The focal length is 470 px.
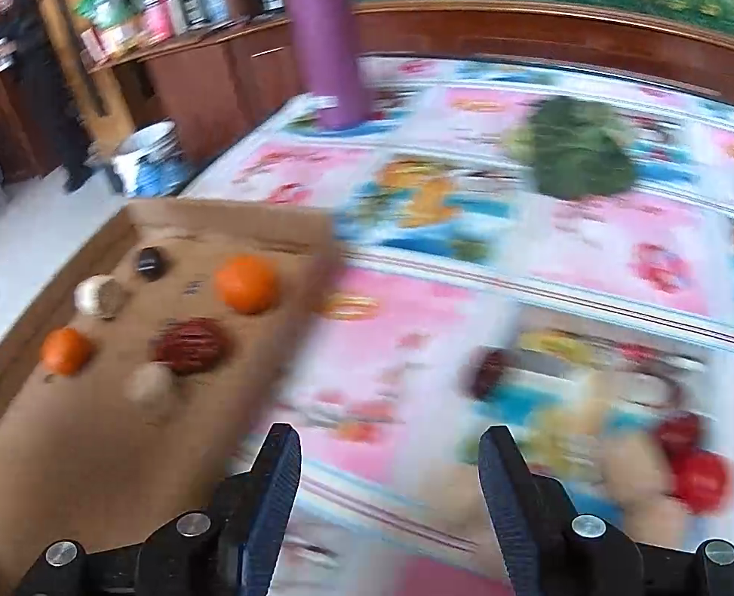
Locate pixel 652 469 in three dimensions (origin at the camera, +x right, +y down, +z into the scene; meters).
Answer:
(0.114, 0.068, 0.150)

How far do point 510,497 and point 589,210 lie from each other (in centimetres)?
27.6

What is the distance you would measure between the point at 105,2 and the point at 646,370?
2.069m

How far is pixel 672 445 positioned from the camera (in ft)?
0.522

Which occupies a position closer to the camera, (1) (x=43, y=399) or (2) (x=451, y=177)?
(1) (x=43, y=399)

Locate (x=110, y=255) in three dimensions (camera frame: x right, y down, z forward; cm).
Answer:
(-21.3, -3.7, 34.2)

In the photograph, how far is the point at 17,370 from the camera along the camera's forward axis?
10.48 inches

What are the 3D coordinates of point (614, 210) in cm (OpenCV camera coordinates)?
(18.1, -6.6, 30.2)

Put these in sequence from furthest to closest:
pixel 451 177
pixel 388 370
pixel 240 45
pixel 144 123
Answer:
pixel 144 123, pixel 240 45, pixel 451 177, pixel 388 370

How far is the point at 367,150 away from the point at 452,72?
190mm

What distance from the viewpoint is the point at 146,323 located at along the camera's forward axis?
28.9 cm

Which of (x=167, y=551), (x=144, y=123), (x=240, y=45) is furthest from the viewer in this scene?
(x=144, y=123)

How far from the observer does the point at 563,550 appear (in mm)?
68

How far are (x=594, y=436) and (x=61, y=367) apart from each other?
31.4 cm

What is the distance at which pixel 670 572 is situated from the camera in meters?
0.060

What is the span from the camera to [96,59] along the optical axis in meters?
1.542

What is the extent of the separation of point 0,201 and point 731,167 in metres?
4.148

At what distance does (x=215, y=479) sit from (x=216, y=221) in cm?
19.6

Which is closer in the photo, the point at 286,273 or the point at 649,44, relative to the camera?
the point at 286,273

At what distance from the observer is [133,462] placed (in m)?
0.214

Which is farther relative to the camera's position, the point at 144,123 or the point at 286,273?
the point at 144,123

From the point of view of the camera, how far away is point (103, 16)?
54.74 inches

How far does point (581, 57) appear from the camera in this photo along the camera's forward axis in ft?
3.246
